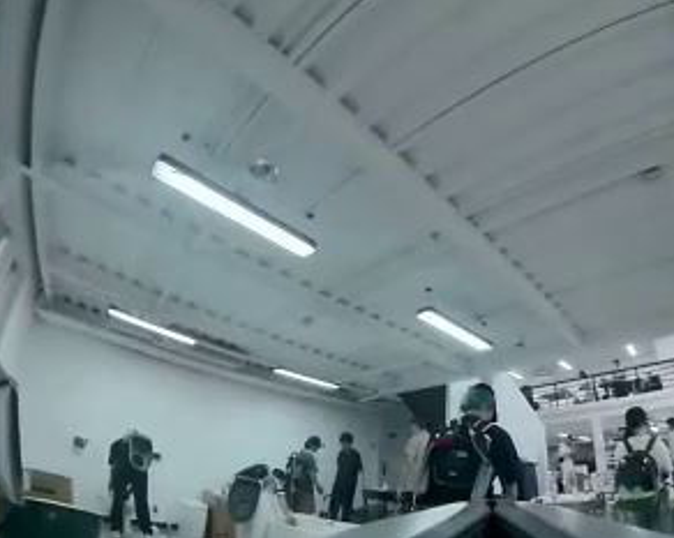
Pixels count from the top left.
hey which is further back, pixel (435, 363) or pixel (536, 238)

pixel (435, 363)

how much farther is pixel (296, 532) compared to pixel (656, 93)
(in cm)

151

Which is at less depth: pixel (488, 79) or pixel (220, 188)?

pixel (488, 79)

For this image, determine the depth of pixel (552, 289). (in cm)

307

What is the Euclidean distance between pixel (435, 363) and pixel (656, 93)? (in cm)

448

